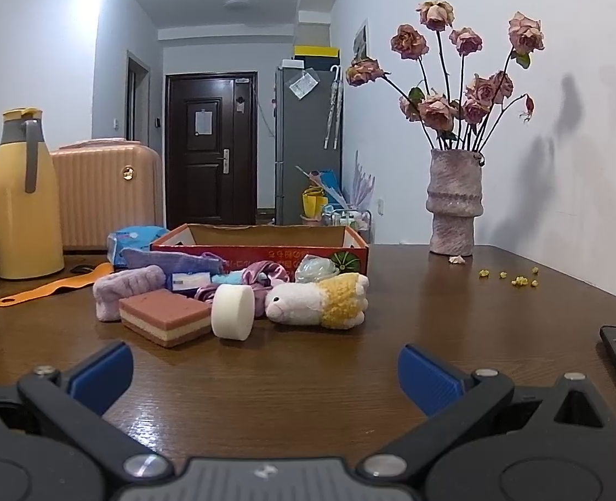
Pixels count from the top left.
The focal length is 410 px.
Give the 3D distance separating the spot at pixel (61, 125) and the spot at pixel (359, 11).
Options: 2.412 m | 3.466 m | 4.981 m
2.412 m
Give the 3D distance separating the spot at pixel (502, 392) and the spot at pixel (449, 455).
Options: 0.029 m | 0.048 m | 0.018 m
0.029 m
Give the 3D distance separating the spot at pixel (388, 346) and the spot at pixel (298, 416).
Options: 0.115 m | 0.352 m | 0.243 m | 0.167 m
0.167 m
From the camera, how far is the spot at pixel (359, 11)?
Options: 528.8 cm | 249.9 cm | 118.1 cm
249.9 cm
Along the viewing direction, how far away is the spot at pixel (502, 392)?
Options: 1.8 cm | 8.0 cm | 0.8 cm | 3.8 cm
8.0 cm
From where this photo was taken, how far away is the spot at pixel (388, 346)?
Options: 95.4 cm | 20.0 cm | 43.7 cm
43.7 cm
